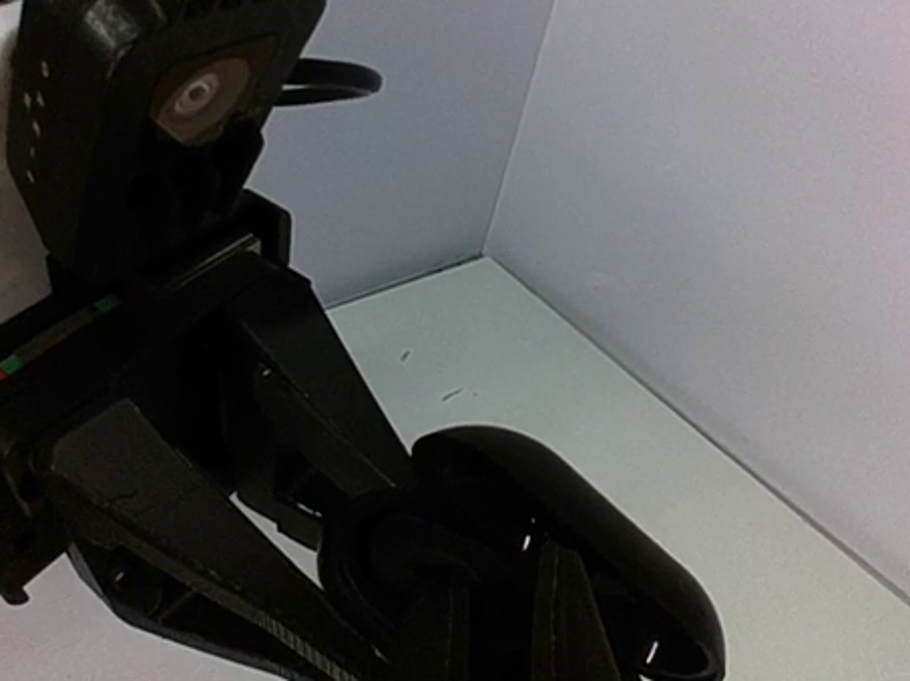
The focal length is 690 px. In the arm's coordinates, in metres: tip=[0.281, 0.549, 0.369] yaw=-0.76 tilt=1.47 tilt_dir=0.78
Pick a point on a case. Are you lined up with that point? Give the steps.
Case: pixel (601, 531)
Spot straight below the gripper: below the picture
Error right in the picture ≈ 0.018 m
Error up in the picture ≈ 0.010 m
Picture right, in the arm's axes = (cos(yaw), sin(yaw)) = (cos(-0.76), sin(-0.76)) = (0.725, -0.689)
Picture up, in the arm's axes = (-sin(yaw), cos(yaw)) = (0.689, 0.725)
Move = error right × picture right + error up × picture up = 0.018 × (0.725, -0.689) + 0.010 × (0.689, 0.725) = (0.020, -0.005) m
New position = tip + move = (0.281, 0.549) + (0.020, -0.005) = (0.301, 0.544) m
Distance to move = √(0.020² + (-0.005)²) = 0.021 m
Lined up (within 0.02 m)? 0.021 ≥ 0.02, so no
